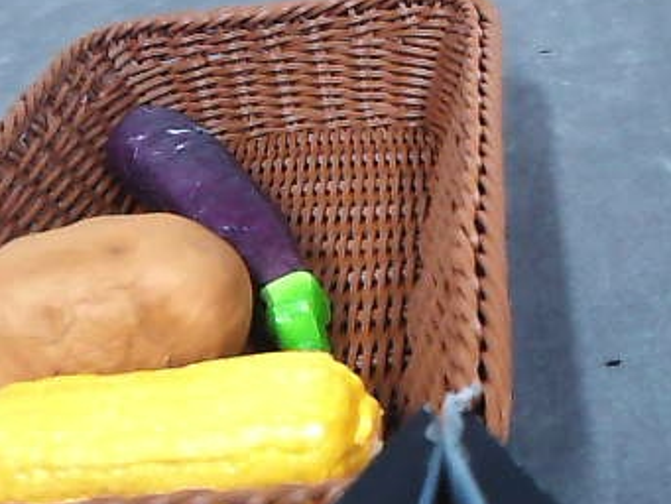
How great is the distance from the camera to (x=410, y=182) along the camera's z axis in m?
0.37

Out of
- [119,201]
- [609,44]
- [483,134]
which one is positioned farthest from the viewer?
[609,44]

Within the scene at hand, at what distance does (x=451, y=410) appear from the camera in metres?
0.13

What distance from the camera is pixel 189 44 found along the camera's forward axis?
411 millimetres

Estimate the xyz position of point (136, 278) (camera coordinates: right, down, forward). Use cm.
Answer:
(-5.4, 0.7, 25.6)

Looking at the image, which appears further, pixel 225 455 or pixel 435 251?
pixel 435 251

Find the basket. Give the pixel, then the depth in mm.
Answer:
(469, 180), 270 mm

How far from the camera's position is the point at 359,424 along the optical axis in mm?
226

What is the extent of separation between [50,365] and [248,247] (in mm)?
71

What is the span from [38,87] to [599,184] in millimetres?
232

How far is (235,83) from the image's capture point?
41.5cm

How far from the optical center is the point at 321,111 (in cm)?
41.5

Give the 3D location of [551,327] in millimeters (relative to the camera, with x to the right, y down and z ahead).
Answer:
(74, 26, 300)

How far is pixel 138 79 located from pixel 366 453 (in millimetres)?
249

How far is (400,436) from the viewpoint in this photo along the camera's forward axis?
114mm

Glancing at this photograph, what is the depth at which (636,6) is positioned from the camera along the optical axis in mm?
488

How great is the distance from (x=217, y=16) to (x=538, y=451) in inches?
9.74

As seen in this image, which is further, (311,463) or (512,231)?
(512,231)

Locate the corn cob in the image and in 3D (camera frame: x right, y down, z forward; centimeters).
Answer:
[134,430], at (-4.9, 4.4, 22.9)
